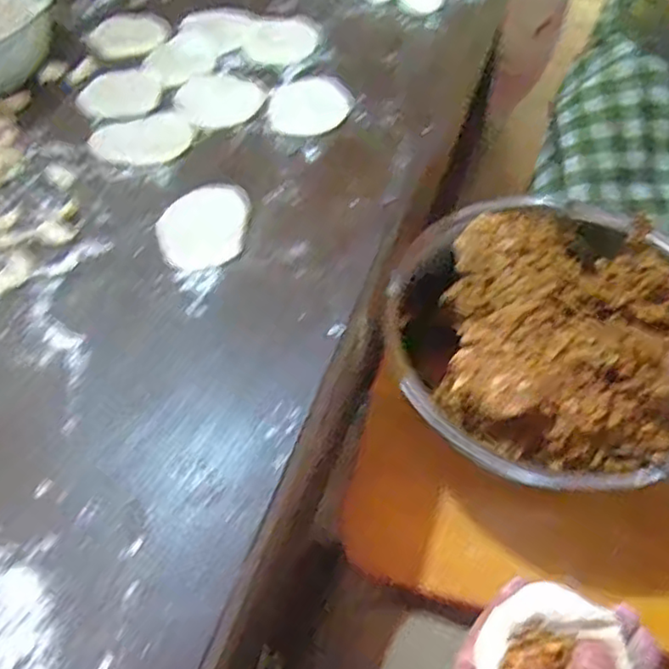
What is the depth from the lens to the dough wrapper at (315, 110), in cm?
59.0
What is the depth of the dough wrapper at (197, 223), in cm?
49.9
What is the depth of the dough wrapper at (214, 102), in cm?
59.8
